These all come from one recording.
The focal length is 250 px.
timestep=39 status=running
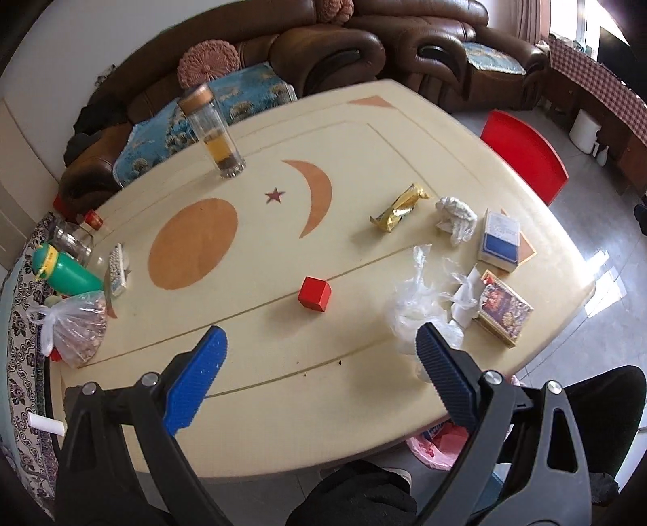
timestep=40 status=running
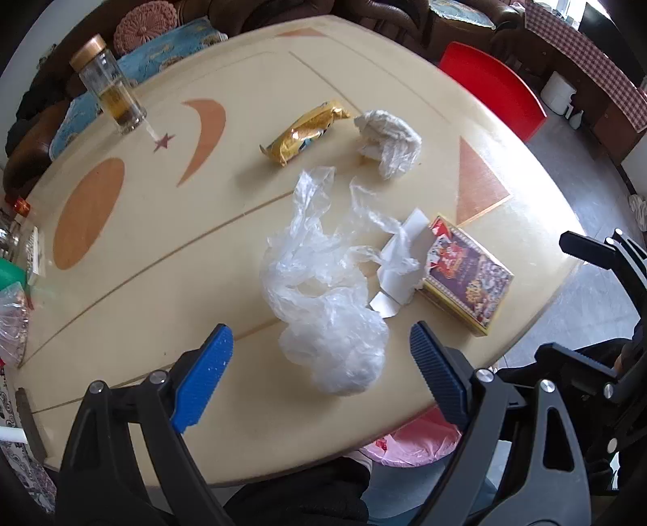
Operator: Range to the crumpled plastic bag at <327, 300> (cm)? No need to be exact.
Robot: 14 cm
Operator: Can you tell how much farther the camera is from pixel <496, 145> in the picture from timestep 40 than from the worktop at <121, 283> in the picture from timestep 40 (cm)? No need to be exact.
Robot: 4 cm
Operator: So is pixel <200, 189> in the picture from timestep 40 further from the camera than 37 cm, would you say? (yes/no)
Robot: No
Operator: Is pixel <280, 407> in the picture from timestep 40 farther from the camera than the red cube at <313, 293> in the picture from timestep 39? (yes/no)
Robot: No
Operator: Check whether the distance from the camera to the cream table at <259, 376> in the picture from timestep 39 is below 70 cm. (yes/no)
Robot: Yes
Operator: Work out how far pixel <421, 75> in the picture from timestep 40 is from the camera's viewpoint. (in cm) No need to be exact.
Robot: 29 cm
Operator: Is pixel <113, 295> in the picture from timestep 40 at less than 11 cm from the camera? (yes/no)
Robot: No
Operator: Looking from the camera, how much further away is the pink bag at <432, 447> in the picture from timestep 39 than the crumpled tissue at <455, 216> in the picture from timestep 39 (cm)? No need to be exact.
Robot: 7 cm
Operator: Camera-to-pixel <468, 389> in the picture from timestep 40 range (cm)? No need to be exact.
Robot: 6 cm
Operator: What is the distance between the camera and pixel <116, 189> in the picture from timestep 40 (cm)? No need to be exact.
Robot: 25 cm
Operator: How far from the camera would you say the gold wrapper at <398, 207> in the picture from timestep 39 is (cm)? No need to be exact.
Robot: 33 cm
